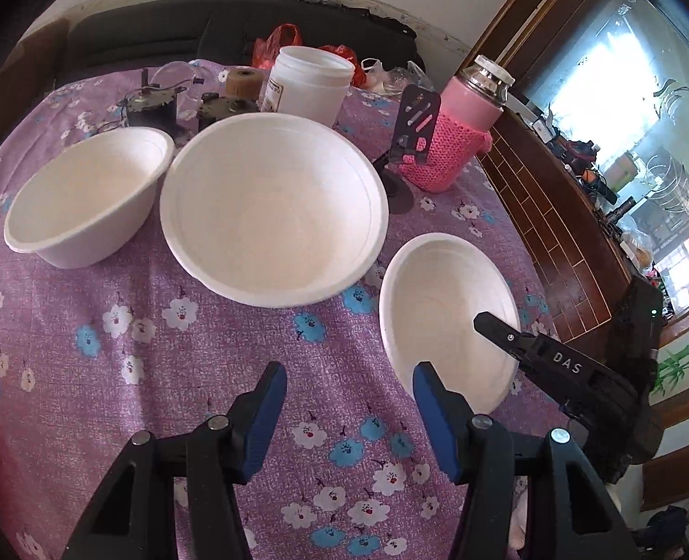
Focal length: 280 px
Determine whether the surface at (498, 123) or the surface at (241, 260) is closer to the camera. the surface at (241, 260)
Estimate the distance from the camera to the surface at (301, 400). Measure in mm. 165 mm
What's the straight distance from the surface at (283, 247) over to the surface at (301, 400) in mm? 109 mm
The surface at (450, 129) or the surface at (283, 247), which one's closer? the surface at (283, 247)
